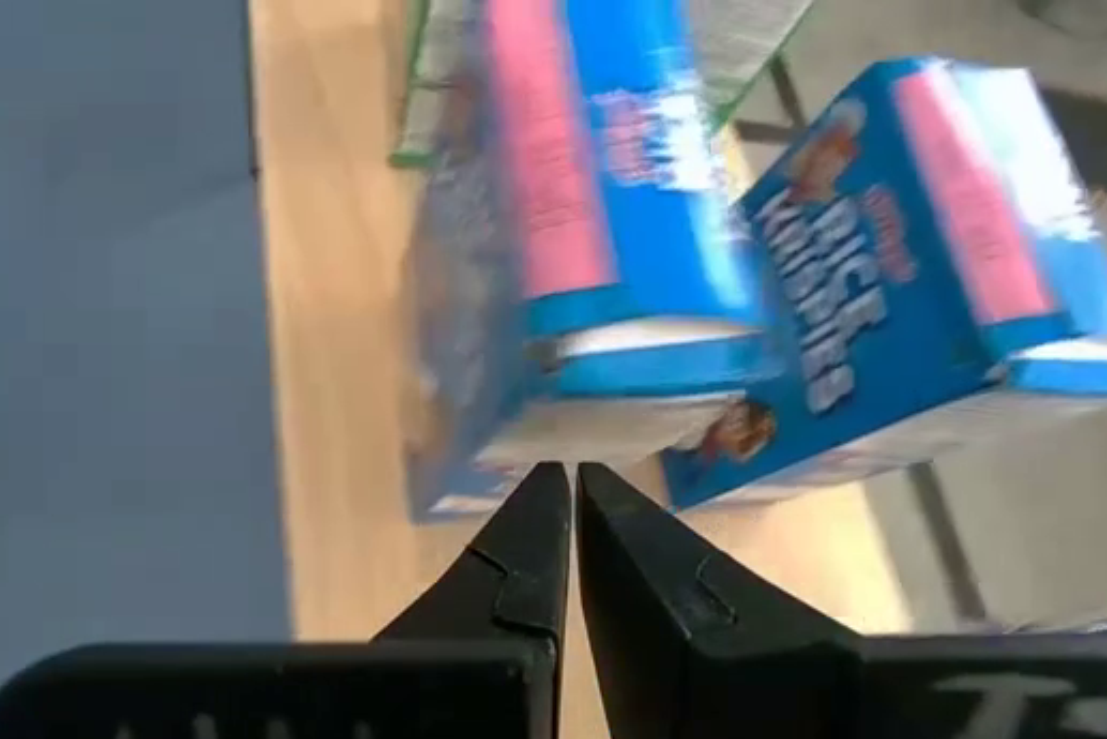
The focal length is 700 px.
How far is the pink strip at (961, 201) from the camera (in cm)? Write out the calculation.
Real size ≈ 1.2 cm
Edge pixels: (939, 210), (1001, 185)
Size in pixels = sqrt((1001 - 939)^2 + (210 - 185)^2) = 67 px
Depth = focal length * real size / size in pixels = 700 * 1.2 / 67 = 12.5 cm
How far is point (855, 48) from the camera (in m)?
2.064
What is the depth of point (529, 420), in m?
0.106
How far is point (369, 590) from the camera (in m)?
0.189
